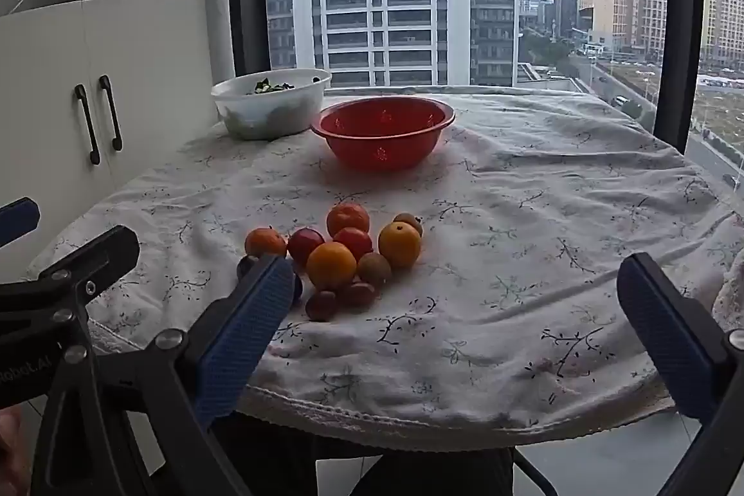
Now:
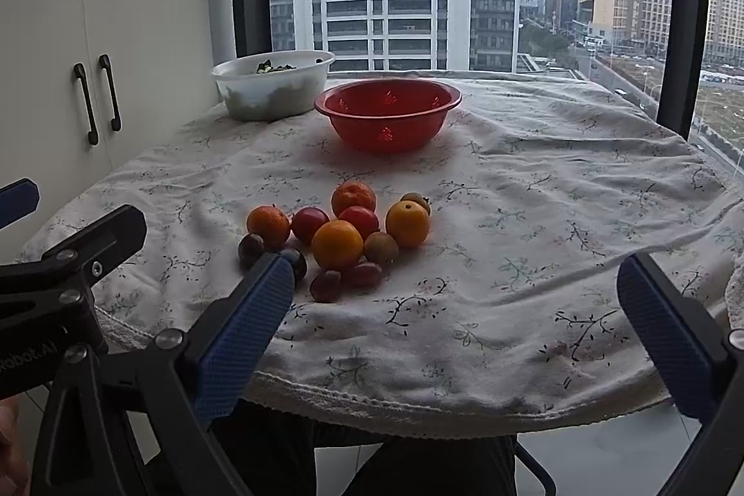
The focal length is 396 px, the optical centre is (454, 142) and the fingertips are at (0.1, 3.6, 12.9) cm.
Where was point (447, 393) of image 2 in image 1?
[435, 408]
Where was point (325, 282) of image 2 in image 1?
[320, 302]
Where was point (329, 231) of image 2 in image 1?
[324, 253]
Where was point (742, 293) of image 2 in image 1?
[730, 308]
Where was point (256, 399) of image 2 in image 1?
[255, 414]
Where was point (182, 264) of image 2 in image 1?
[184, 284]
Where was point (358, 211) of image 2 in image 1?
[352, 233]
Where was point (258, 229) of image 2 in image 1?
[256, 250]
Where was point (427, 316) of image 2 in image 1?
[417, 334]
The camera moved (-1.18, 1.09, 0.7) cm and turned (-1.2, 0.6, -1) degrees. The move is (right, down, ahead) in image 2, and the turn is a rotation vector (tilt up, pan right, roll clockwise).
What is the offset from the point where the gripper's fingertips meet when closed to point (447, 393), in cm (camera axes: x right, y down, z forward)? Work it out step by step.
In image 1: (435, 408)
Lens distortion: too large to triangulate
Estimated depth ≈ 18.1 cm
Right of the camera ≈ -0.4 cm
Down from the camera ≈ 13.4 cm
From the fingertips = (right, down, depth) − fingertips = (-0.4, 13.4, 18.1) − (0.1, 3.6, 12.9) = (-0.5, 9.8, 5.2) cm
If I closed now, would that point be between the fingertips? no
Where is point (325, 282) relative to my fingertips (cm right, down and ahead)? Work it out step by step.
In image 1: (320, 302)
Lens distortion: too large to triangulate
Estimated depth ≈ 24.7 cm
Right of the camera ≈ -8.8 cm
Down from the camera ≈ 9.5 cm
From the fingertips = (right, down, depth) − fingertips = (-8.8, 9.5, 24.7) − (0.1, 3.6, 12.9) = (-8.9, 5.9, 11.8) cm
If I closed now, would that point be between the fingertips? no
